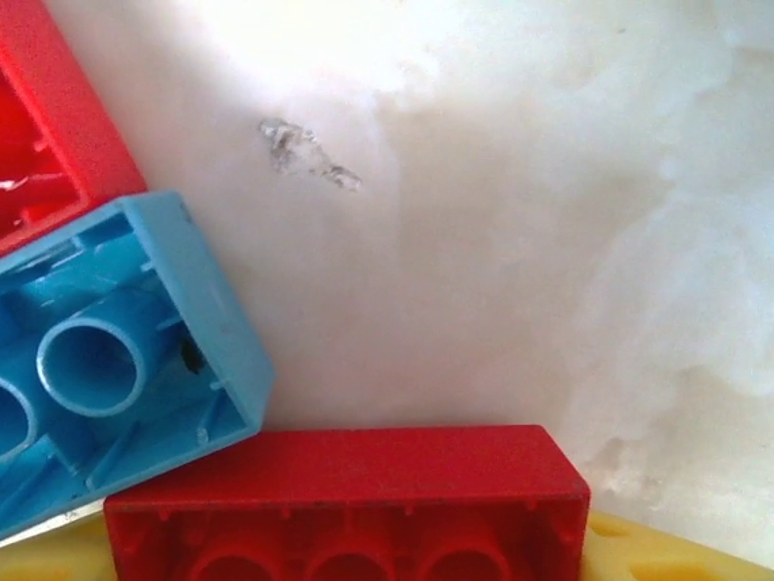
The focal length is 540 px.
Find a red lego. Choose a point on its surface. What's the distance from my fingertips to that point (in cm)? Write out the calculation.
Where the fingertips would meet: at (351, 533), depth ≈ 9.3 cm
Red lego: at (421, 539), depth ≈ 7.4 cm
Ahead = object depth - fingertip depth = 7.4 - 9.3 = -1.9 cm
Right of the fingertips ≈ 1.0 cm
Down from the fingertips ≈ -0.6 cm
Straight-line distance = √(ahead² + right² + down²) = √((-1.9)² + 1.0² + (-0.6)²) = 2.2 cm
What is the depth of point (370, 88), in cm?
7.6
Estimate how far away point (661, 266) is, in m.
0.086
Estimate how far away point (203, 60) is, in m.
0.074
